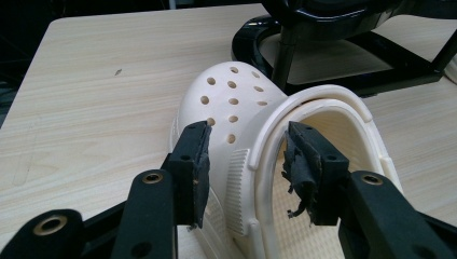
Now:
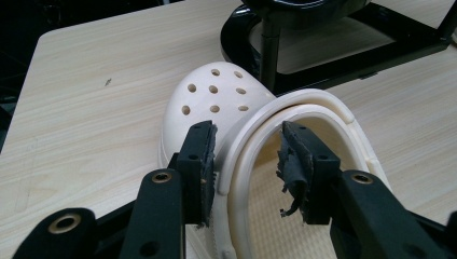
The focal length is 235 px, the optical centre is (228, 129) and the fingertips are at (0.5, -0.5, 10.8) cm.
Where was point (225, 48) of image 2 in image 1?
[236, 54]
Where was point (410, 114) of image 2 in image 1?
[406, 134]
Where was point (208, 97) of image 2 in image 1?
[227, 91]
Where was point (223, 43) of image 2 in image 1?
[234, 50]
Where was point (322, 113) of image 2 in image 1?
[344, 109]
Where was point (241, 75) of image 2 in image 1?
[259, 75]
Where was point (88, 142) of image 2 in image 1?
[95, 126]
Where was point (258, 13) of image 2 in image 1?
[276, 22]
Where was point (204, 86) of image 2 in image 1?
[223, 81]
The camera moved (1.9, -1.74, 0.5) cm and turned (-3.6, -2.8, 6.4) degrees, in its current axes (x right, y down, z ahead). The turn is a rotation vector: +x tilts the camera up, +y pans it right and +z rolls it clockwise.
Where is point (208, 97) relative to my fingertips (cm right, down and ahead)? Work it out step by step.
Same point in image 1: (227, 91)
Lens distortion: small
Without the rotation = (227, 91) rotated by (3.6, 2.8, -6.4) degrees = (233, 75)
Shift in x = 233 - 208 = 25 px
Pixels from centre = 233 - 228 = 5 px
Depth = (focal length · move right - pixels from centre · move ahead) / shift = (235 · 1.9 - 5 · 0.5) / 25 = (446.5 - 2.5) / 25 = 444 / 25 = 17.8 cm
Right of the camera = (x - centre x) · depth / focal length = (208 - 228) · 17.8 / 235 = -1.5 cm
Down from the camera = (y - centre y) · depth / focal length = (97 - 129) · 17.8 / 235 = -2.4 cm
Offset = (right, down, depth) - fingertips = (-1.5, -2.4, 17.8) - (0.5, -0.5, 10.8) = (-2.0, -1.9, 7.0) cm
Between the fingers? no
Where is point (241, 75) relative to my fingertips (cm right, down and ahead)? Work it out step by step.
Same point in image 1: (259, 75)
Lens distortion: small
Without the rotation = (259, 75) rotated by (3.6, 2.8, -6.4) degrees = (264, 55)
Shift in x = 264 - 241 = 23 px
Pixels from centre = 264 - 228 = 36 px
Depth = (focal length · move right - pixels from centre · move ahead) / shift = (235 · 1.9 - 36 · 0.5) / 23 = (446.5 - 18) / 23 = 428.5 / 23 = 18.6 cm
Right of the camera = (x - centre x) · depth / focal length = (241 - 228) · 18.6 / 235 = 1.0 cm
Down from the camera = (y - centre y) · depth / focal length = (75 - 129) · 18.6 / 235 = -4.3 cm
Offset = (right, down, depth) - fingertips = (1.0, -4.3, 18.6) - (0.5, -0.5, 10.8) = (0.5, -3.8, 7.8) cm
Between the fingers? no
